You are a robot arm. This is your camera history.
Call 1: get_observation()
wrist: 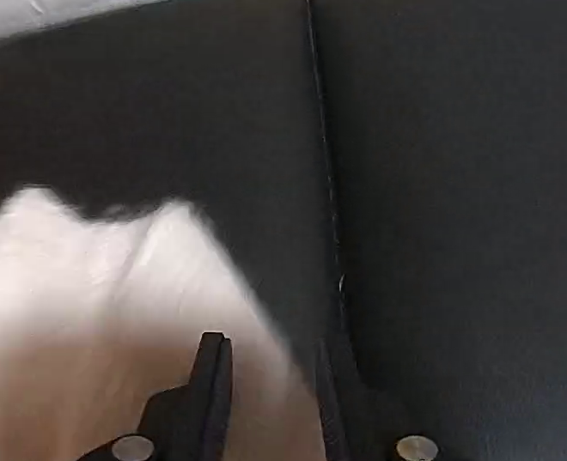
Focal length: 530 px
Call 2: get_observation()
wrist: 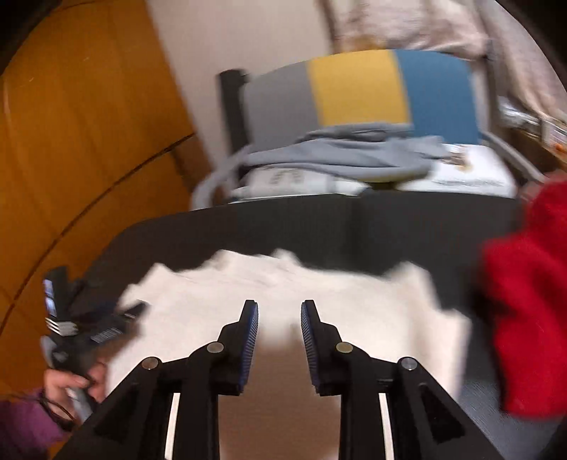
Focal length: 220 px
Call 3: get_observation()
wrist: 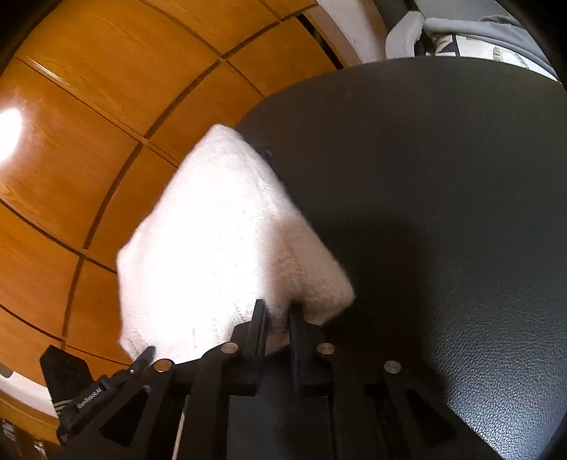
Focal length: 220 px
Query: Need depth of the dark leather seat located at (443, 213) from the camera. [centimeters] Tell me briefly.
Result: Roughly 10.0 cm from the viewpoint.
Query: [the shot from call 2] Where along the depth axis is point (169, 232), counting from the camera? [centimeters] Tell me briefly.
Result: Close to 51.3 cm.
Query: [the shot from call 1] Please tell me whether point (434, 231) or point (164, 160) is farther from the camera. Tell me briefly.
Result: Point (164, 160) is further.
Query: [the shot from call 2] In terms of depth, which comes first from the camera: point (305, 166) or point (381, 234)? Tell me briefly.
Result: Point (381, 234) sits closer.
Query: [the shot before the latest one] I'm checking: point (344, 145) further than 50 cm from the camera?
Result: yes
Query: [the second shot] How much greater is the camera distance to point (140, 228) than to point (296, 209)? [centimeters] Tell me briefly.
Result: It's 23.2 cm deeper.
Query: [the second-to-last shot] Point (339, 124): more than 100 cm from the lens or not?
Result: no
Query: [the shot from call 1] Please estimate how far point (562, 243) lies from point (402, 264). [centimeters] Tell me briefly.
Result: Approximately 6.3 cm.
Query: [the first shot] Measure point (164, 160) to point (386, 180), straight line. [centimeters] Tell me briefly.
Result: Estimated: 10.1 cm.
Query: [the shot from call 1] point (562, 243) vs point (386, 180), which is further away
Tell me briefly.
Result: That's point (386, 180).
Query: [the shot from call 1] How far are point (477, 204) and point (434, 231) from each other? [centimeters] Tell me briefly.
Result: Close to 2.2 cm.
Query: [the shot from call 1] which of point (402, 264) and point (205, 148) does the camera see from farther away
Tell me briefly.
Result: Point (205, 148) is farther.
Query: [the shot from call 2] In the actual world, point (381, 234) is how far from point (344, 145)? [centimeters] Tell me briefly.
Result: About 55.1 cm apart.
